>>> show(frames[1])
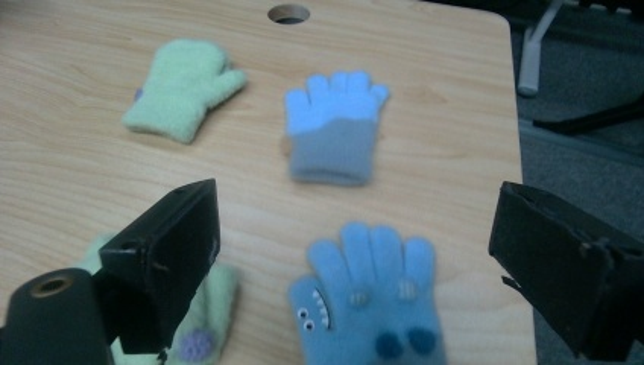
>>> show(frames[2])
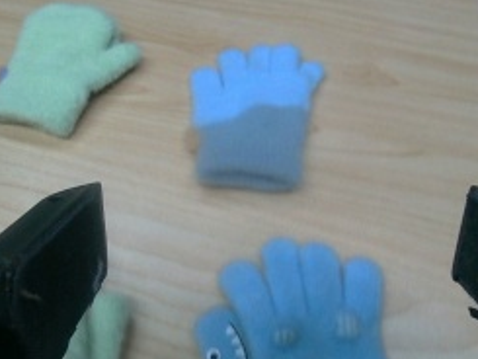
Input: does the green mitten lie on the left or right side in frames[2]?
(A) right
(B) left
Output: (B) left
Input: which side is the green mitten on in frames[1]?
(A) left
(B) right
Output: (A) left
